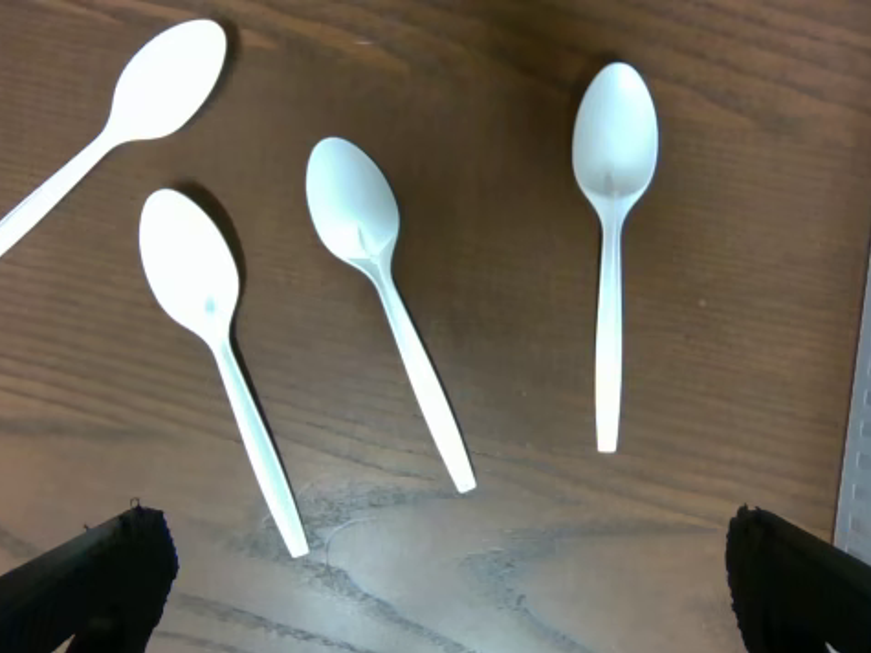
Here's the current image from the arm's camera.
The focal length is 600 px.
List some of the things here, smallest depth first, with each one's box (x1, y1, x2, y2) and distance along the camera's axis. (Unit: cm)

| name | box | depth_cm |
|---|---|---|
| white plastic spoon | [139, 189, 308, 558] | 25.8 |
| white plastic spoon | [572, 62, 658, 453] | 25.9 |
| white plastic spoon | [306, 138, 475, 492] | 26.2 |

